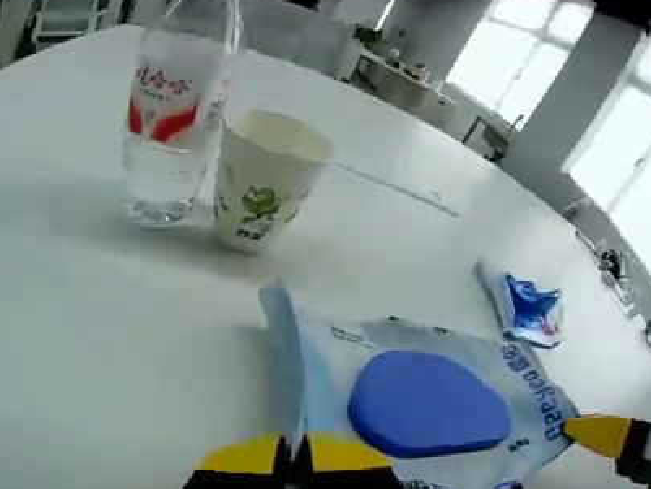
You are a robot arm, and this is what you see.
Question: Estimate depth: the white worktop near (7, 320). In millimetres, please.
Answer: The camera is 115 millimetres from the white worktop near (7, 320).

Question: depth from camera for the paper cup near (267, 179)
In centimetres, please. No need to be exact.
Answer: I'd estimate 19 centimetres.

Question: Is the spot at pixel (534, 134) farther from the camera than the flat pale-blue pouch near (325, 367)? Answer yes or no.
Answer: Yes.

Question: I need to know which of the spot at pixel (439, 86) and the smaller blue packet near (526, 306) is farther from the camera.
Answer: the spot at pixel (439, 86)

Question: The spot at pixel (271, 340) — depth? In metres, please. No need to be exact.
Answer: 0.19 metres.

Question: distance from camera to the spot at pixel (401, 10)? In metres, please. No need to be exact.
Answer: I'd say 4.90 metres.

